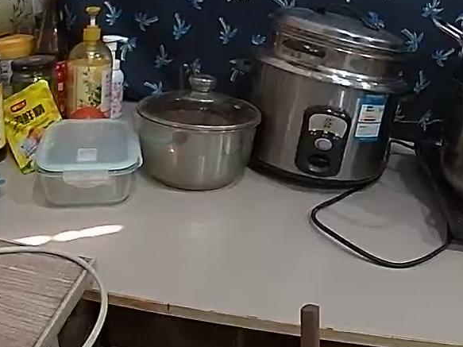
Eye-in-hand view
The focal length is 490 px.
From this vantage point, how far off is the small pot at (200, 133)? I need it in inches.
Maybe 26 inches.
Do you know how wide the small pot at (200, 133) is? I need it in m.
My estimate is 0.17 metres.
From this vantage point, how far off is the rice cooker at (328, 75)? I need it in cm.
Around 67 centimetres.
